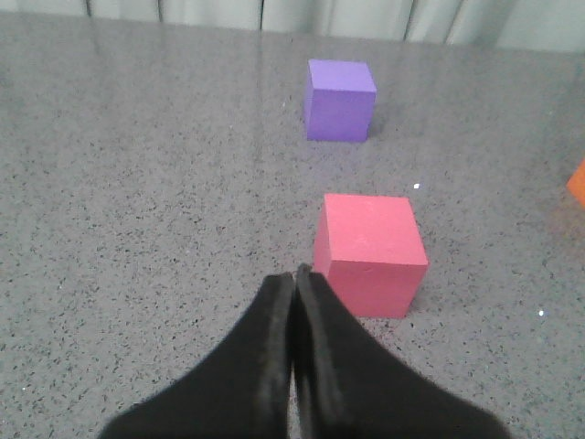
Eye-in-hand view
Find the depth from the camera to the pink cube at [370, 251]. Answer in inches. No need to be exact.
11 inches
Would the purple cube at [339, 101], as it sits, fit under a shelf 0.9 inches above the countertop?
nope
